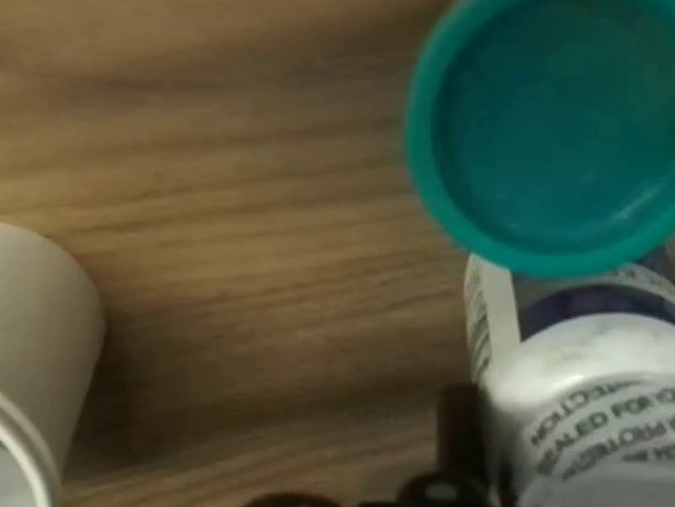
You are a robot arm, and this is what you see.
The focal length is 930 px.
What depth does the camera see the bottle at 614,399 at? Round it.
14 centimeters

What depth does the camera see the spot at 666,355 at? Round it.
14 centimeters

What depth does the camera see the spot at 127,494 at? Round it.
26 centimeters

